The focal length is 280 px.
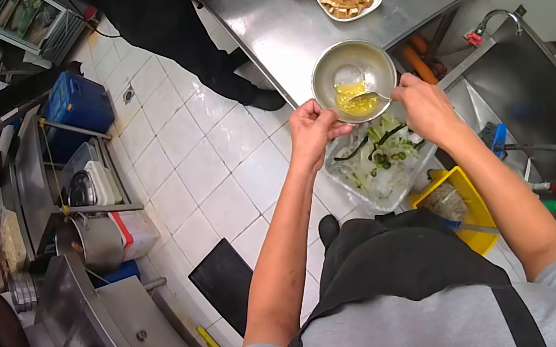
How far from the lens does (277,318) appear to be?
374 millimetres

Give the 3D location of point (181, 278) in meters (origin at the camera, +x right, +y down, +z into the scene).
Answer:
(-0.606, 0.610, 1.552)

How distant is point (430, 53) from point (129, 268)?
6.577 feet

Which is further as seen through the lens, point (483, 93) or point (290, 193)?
point (483, 93)

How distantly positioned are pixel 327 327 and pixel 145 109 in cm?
181.8

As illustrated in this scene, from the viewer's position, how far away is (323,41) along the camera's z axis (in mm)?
668

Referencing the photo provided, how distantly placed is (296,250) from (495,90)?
1.007 meters

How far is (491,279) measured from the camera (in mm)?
221

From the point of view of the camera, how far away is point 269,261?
0.423m

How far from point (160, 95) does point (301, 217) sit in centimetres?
157.7

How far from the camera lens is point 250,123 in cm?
152.4

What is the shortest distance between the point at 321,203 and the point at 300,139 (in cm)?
96.1

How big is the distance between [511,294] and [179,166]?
1658 millimetres

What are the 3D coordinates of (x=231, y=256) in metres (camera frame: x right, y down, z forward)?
(-0.270, 0.448, 1.498)

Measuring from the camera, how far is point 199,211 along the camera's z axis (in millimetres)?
1564

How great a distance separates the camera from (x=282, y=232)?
1.429 feet

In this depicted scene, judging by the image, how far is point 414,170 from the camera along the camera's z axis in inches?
36.30

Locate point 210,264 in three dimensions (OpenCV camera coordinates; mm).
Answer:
(-409, 513, 1544)

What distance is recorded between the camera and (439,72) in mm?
1065
